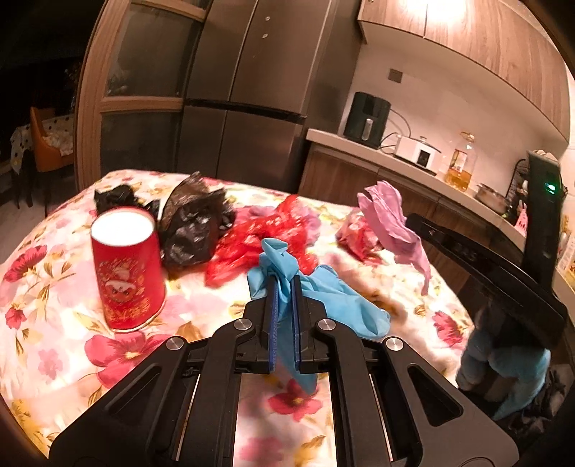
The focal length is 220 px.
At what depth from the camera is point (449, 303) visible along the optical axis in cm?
29.4

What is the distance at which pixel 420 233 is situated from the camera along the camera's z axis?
180mm

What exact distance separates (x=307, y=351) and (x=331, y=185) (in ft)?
3.098

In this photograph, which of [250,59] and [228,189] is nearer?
[228,189]

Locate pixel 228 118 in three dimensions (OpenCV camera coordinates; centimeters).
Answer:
(-26.2, -51.6, 90.4)

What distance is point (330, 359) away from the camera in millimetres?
63

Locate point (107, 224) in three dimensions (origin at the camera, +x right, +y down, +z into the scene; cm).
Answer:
(-13.0, -0.3, 12.2)

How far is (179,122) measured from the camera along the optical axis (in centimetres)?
111.1

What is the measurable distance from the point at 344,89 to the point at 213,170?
3.016 feet

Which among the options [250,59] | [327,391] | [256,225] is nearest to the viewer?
[327,391]

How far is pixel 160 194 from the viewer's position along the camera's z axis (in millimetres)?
354

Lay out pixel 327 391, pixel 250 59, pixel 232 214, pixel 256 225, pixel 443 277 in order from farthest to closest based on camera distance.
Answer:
pixel 443 277 > pixel 250 59 > pixel 232 214 > pixel 256 225 > pixel 327 391

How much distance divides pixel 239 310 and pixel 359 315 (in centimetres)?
12.9

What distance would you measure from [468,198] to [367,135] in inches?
24.18

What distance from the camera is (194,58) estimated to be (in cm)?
86.3

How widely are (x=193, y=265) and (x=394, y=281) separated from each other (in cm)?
28.4

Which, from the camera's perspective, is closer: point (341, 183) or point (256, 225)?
point (256, 225)

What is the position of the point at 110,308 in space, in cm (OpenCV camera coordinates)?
(-13.4, 6.1, 12.0)

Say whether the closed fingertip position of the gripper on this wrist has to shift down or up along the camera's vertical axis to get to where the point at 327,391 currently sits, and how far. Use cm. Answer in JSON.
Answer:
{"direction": "down", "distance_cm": 10.6}

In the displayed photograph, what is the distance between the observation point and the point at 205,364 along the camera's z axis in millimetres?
53

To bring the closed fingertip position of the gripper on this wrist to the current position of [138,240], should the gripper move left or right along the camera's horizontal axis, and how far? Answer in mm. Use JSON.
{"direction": "left", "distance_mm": 99}

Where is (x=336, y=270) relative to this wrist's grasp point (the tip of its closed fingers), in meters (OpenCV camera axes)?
(0.072, 0.022, 0.161)

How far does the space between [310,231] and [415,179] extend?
0.689m

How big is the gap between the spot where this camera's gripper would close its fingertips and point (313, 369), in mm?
69

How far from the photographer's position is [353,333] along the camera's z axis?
0.070 meters

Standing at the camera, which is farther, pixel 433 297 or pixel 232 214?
pixel 433 297

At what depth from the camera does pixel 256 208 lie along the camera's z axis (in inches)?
14.86
